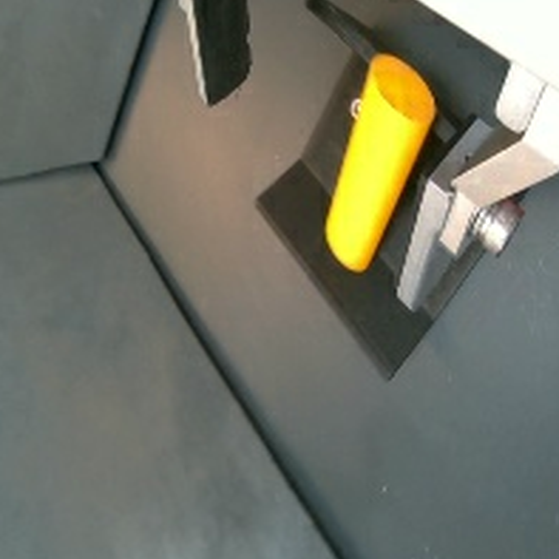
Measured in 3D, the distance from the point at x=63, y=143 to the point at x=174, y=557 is 29 centimetres.
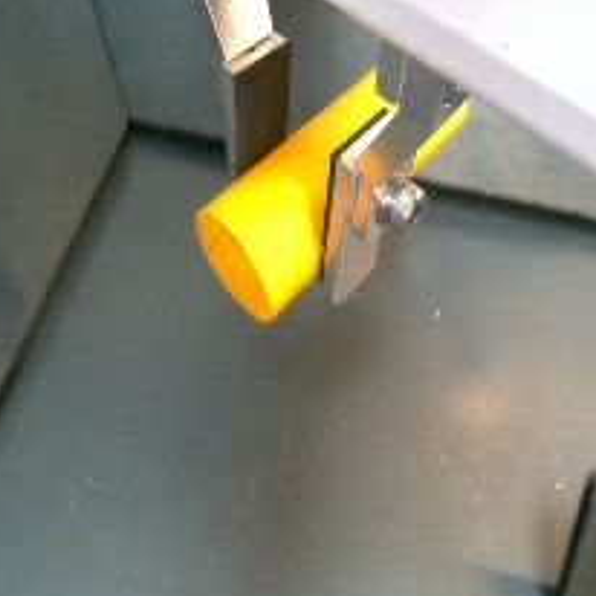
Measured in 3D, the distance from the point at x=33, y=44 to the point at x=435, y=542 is 23 centimetres.
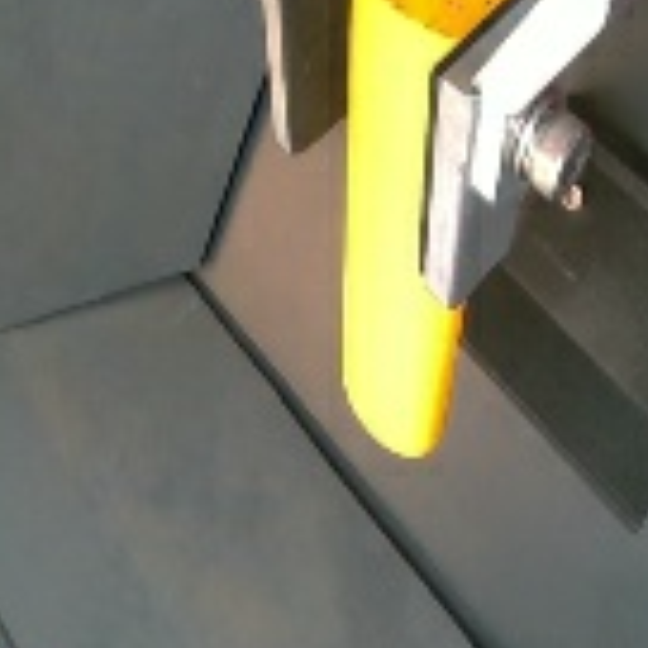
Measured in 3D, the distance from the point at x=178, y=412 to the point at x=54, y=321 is 11 centimetres.
